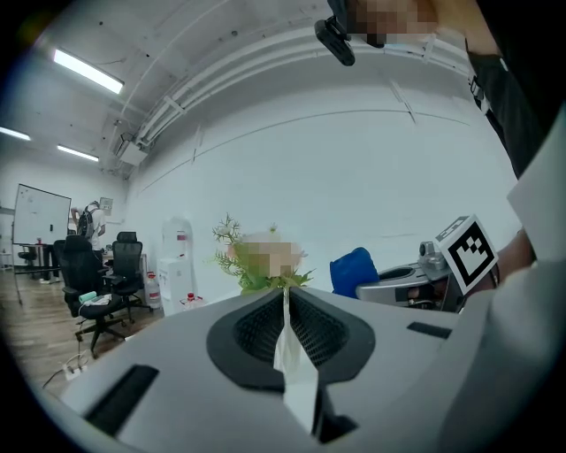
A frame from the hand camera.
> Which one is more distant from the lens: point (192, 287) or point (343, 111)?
point (192, 287)
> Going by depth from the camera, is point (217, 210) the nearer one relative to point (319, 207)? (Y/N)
N
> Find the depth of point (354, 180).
0.884 m
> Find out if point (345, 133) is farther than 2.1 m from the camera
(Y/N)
N
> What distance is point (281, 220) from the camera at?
1.063 m
